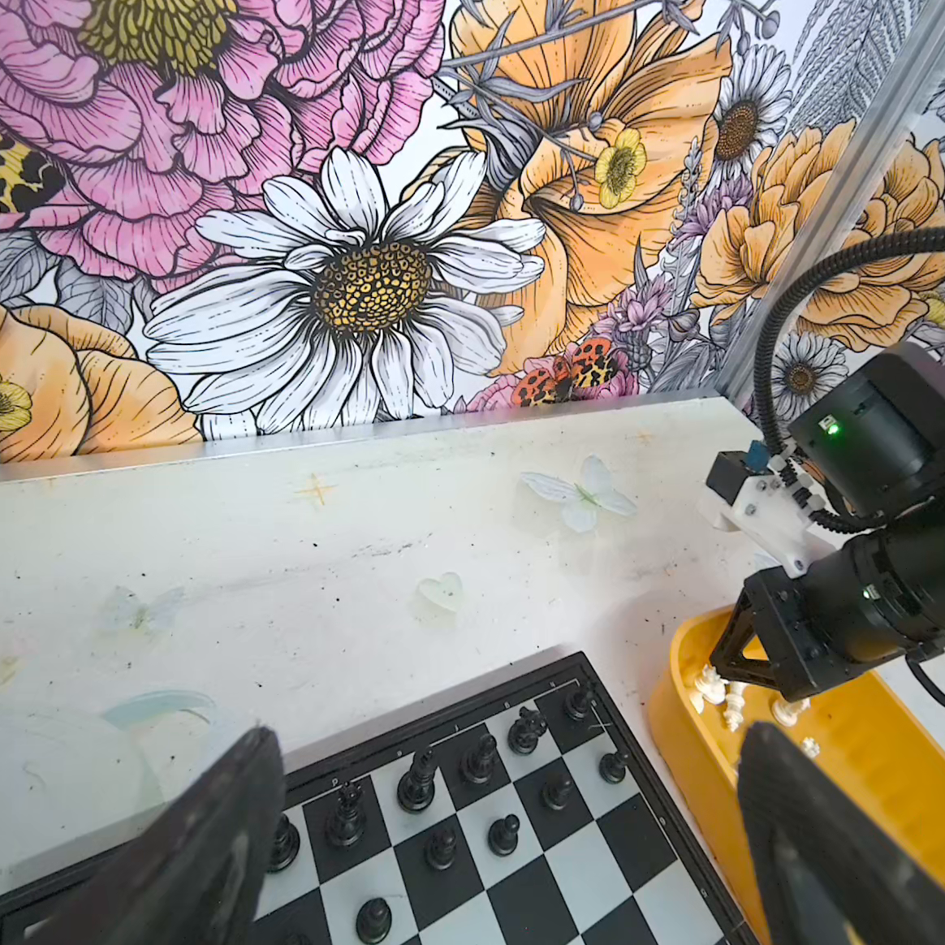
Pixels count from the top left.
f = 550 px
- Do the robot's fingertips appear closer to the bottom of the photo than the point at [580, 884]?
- No.
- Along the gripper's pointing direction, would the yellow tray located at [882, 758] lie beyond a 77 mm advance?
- Yes
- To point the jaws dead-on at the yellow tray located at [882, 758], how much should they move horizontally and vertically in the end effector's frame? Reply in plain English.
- The in-plane displacement from the gripper axis to the yellow tray located at [882, 758] amounts to 259 mm right and 262 mm down.
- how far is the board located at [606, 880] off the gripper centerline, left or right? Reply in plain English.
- The left/right displacement of the board located at [606, 880] relative to the tool tip is 52 mm right.
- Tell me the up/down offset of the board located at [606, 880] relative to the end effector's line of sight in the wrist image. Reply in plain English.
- Viewed through the wrist-mounted camera, the board located at [606, 880] is displaced vertically from the gripper's boresight by 234 mm down.
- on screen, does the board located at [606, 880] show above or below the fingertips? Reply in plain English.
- The board located at [606, 880] appears below the fingertips in the image.
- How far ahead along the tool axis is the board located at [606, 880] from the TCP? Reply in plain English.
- Along where the gripper points, the separation between its tips and the board located at [606, 880] is 101 mm.
